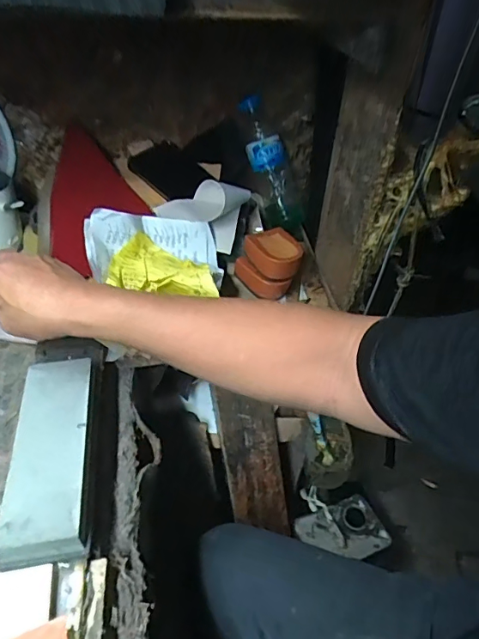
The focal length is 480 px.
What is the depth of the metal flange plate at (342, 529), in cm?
85.7
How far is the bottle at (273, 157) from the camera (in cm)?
70.3
